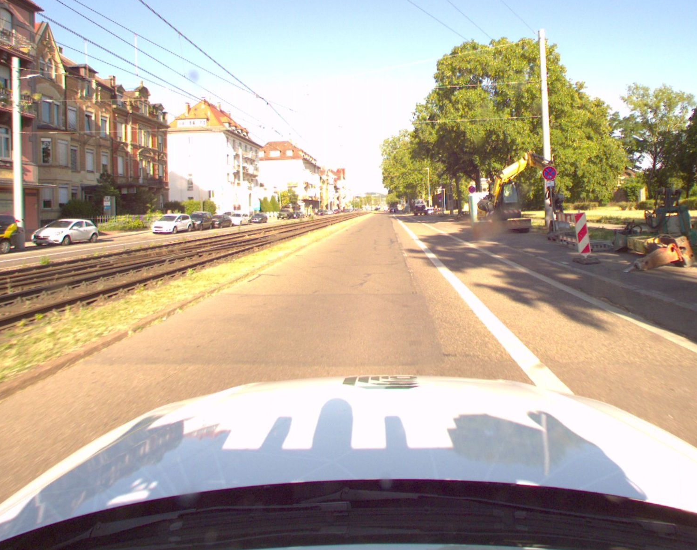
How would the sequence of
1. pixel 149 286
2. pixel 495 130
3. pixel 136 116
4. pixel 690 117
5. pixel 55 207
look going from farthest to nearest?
pixel 690 117, pixel 136 116, pixel 55 207, pixel 495 130, pixel 149 286

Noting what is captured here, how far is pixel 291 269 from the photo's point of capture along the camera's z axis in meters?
11.9

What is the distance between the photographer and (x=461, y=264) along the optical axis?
12.3 m

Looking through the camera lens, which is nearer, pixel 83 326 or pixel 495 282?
pixel 83 326

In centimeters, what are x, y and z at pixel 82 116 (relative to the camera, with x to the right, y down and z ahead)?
(-2505, -1496, 4287)

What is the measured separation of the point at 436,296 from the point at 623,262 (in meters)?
5.99

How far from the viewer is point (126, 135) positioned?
5000cm

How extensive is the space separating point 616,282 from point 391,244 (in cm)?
1077

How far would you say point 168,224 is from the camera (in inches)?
1528

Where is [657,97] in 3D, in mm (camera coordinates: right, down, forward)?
(53959, -30123, 71954)

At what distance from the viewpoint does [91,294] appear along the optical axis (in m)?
9.29

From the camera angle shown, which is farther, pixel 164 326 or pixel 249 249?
pixel 249 249

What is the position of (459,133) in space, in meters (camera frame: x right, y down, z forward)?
(7.82, -9.61, 29.87)

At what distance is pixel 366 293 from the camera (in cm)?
836

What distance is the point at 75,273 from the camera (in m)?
12.4

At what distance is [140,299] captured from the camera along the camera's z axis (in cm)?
808

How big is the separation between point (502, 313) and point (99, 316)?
5.78m

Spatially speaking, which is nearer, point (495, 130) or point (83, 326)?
point (83, 326)

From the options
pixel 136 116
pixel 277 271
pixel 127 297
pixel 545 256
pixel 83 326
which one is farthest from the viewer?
pixel 136 116

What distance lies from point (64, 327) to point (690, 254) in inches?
449

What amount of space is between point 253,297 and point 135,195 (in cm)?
4336

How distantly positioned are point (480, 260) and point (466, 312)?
6.69 meters

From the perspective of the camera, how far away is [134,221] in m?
41.7
